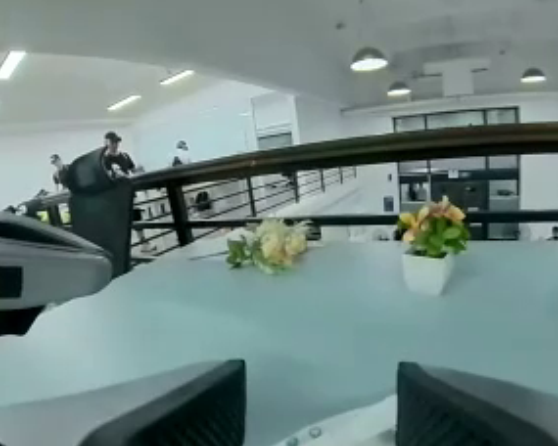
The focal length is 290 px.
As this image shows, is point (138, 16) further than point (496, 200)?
No

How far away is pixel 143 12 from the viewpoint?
8.386 ft

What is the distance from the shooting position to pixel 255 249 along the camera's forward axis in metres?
0.656

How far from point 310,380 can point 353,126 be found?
715.7 cm

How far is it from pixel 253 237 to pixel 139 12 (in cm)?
313.9

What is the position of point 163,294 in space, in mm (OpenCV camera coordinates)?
(-236, 144, 585)

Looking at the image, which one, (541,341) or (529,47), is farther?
(529,47)

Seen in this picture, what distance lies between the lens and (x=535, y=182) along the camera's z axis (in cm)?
504.7

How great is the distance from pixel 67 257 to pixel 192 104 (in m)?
6.582

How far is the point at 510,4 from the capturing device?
3.060 m

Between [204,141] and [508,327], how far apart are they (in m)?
6.166

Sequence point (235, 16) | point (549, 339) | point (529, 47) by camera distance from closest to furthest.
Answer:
point (549, 339)
point (235, 16)
point (529, 47)

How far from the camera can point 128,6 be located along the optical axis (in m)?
2.394

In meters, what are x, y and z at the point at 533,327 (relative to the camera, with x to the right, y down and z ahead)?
(0.308, 0.133, 0.271)

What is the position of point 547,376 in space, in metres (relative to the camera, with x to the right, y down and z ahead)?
(0.259, 0.157, 0.200)

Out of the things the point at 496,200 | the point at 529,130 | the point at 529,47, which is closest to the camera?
the point at 529,130

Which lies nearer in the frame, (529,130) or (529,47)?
(529,130)

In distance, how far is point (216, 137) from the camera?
584.9 cm

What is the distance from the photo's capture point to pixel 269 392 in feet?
0.945

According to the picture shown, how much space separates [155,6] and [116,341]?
134.41 inches

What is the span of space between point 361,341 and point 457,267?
0.268 m

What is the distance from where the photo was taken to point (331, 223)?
87.6cm

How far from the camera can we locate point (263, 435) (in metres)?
0.234
